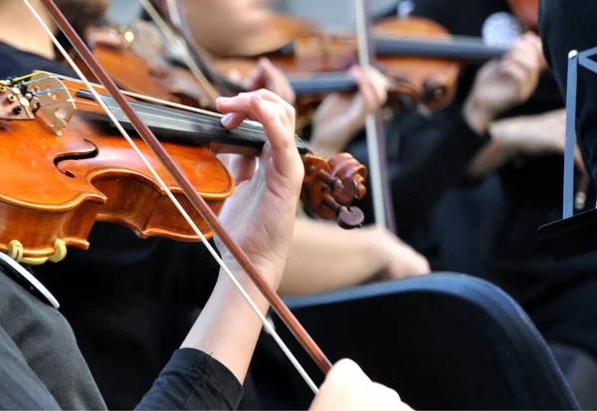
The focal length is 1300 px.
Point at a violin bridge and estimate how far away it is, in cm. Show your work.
Position in the image: (52, 101)
Edge pixels: (39, 72), (65, 127)
Apparent size = sqrt((65 - 39)^2 + (127 - 72)^2) = 61 px
Actual size: about 4.4 cm
Distance = focal length * actual size / apparent size = 1300 * 4.4 / 61 = 93.8 cm
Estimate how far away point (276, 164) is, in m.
0.973
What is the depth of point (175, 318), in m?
1.200
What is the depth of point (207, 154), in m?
0.989
